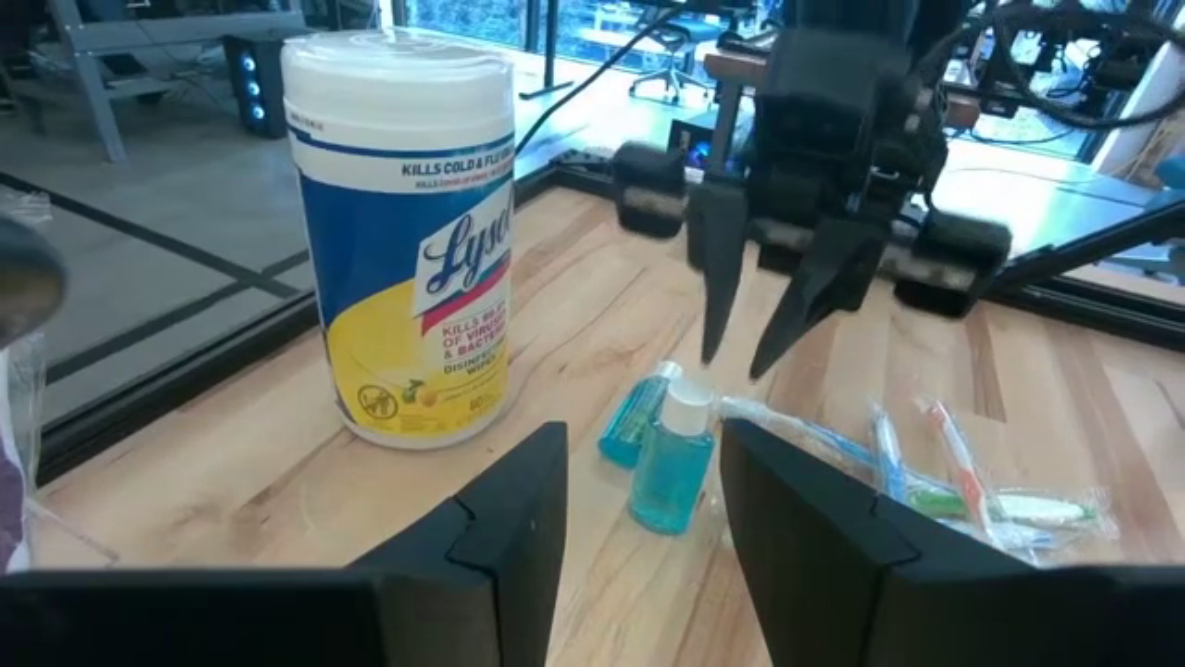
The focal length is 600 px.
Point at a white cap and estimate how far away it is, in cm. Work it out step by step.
Location: (689, 399)
Opposite edges: (680, 434), (693, 382)
Size in pixels = √((693 − 680)² + (434 − 382)²) = 54 px
Physical size ≈ 2.6 cm
Depth = focal length × physical size / size in pixels = 600 × 2.6 / 54 = 28.9 cm
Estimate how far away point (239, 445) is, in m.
0.347
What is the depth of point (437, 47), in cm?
28.5
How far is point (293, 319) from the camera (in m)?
0.434
